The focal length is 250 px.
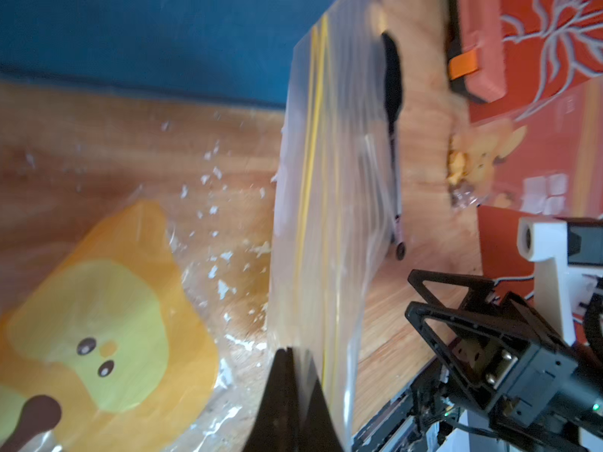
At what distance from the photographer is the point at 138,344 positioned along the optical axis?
13.2 centimetres

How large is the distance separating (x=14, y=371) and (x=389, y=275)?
1.075 feet

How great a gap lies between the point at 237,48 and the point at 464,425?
0.577m

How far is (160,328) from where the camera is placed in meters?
0.140

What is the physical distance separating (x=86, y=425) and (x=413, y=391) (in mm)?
379

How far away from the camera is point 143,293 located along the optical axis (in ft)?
0.460

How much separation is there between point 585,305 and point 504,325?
0.230 ft

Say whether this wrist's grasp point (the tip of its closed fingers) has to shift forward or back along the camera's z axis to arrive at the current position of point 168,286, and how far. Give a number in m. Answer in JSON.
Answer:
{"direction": "forward", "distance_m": 0.053}

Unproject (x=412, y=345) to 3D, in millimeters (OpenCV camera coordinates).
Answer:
(157, 158, 366)

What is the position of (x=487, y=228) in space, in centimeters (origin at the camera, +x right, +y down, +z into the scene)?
(42.1, 0.4, 58.5)

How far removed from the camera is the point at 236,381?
19.3 centimetres

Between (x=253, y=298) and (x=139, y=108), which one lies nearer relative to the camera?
(x=139, y=108)

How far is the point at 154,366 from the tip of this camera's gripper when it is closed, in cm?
8.9

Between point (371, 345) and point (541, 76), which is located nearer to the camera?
point (371, 345)

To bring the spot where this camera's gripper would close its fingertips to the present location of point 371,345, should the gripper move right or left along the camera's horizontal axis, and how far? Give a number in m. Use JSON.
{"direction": "right", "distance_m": 0.084}

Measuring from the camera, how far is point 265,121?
219mm

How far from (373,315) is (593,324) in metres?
0.177

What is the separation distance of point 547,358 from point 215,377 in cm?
22.3

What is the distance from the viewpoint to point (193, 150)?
7.07 inches

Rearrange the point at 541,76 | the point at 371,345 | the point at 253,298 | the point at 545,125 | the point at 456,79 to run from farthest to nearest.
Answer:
1. the point at 541,76
2. the point at 456,79
3. the point at 545,125
4. the point at 371,345
5. the point at 253,298

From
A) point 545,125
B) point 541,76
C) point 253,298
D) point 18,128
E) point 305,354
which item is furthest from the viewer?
point 541,76

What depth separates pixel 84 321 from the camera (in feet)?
0.405

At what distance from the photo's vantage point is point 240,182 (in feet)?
0.662

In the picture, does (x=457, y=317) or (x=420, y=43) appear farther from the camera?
(x=420, y=43)

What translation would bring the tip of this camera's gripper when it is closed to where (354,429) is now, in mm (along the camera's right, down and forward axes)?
(59, 159, 185)

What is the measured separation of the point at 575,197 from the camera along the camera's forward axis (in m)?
0.341

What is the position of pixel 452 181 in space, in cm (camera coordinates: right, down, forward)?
(27.7, -7.8, 47.0)
